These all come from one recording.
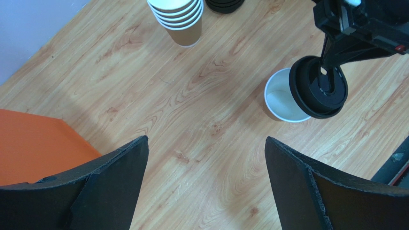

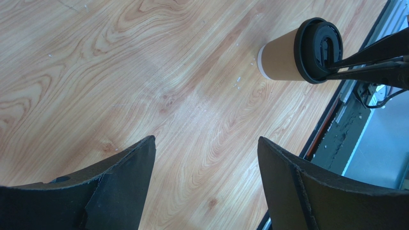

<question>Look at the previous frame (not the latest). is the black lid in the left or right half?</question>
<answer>right</answer>
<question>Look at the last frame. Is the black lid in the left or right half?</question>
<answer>right</answer>
